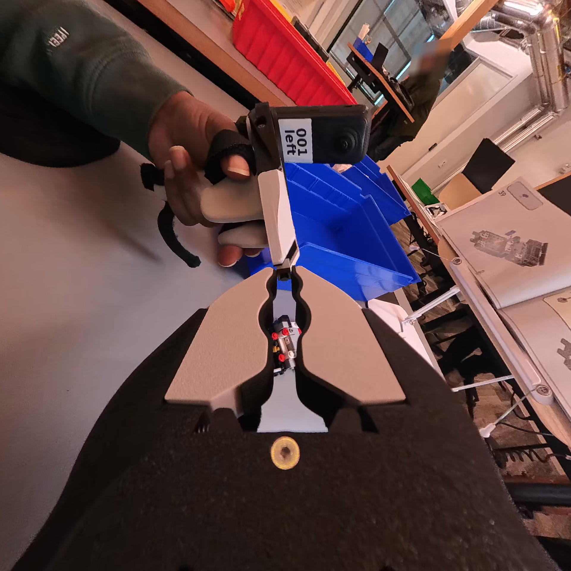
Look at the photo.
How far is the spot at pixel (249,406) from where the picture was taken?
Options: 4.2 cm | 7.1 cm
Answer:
7.1 cm
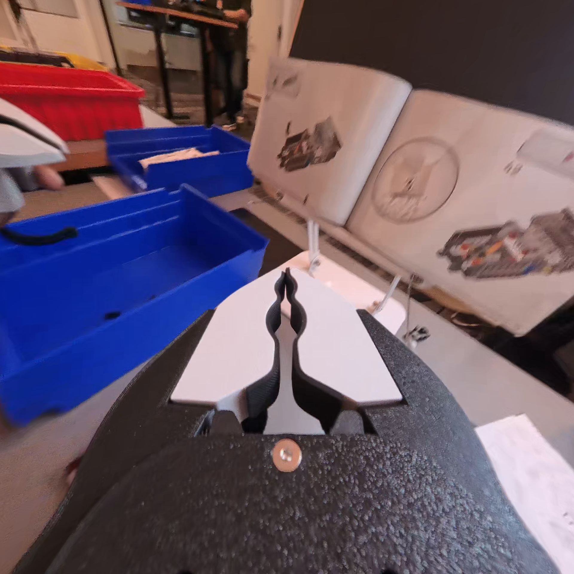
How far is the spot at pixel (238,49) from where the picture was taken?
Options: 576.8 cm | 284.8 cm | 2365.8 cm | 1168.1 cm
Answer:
284.8 cm
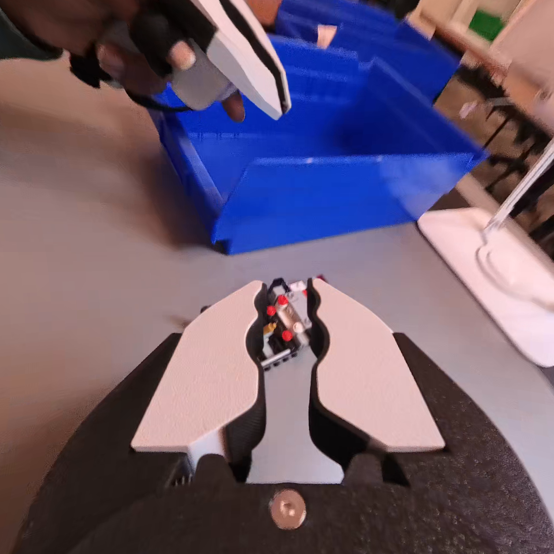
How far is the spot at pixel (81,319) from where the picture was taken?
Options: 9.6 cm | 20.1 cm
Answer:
20.1 cm
